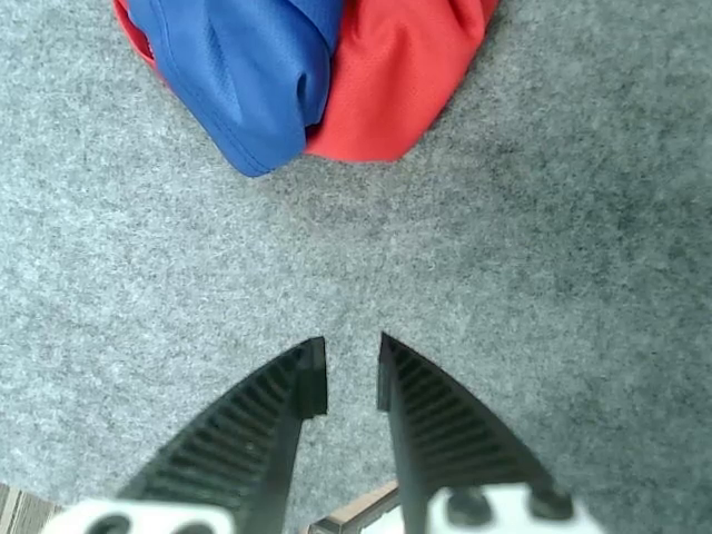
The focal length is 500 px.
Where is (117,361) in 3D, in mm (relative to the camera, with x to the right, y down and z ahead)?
(-116, 45, 247)

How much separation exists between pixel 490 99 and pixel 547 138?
0.096 feet

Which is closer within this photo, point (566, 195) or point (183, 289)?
point (566, 195)

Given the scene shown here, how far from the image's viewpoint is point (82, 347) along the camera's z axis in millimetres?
247

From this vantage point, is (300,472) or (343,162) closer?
(343,162)

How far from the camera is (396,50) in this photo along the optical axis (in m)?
0.166

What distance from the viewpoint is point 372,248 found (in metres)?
0.226

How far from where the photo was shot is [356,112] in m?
0.178

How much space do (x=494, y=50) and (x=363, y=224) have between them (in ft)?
0.296

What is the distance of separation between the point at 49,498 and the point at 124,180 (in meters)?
0.171

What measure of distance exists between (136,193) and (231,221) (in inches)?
1.84

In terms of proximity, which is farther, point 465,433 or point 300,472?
point 300,472

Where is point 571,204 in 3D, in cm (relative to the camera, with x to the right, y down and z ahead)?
(9.3, -2.7, 21.5)

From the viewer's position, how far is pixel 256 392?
0.113 m

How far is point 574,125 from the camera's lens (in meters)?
0.211

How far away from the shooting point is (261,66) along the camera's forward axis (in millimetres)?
157

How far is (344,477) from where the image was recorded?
9.53 inches

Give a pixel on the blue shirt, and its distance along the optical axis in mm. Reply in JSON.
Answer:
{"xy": [245, 78], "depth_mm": 167}
